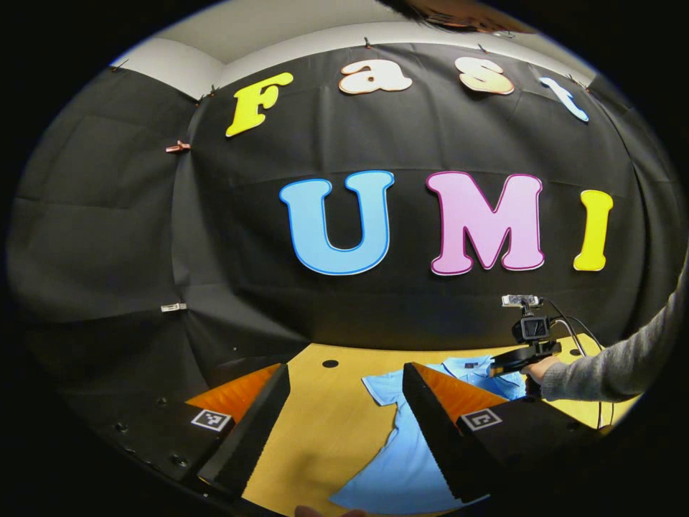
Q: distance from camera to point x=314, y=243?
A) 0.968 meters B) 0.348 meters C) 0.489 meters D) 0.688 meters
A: D)
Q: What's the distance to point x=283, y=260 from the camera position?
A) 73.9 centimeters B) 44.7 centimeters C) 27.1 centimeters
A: A)
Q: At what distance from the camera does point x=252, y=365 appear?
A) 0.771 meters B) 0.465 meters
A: A)
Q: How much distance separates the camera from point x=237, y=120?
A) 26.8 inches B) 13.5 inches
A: A)
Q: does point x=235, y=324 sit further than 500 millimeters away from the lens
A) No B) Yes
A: B)
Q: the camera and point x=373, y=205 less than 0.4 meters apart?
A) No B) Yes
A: A)
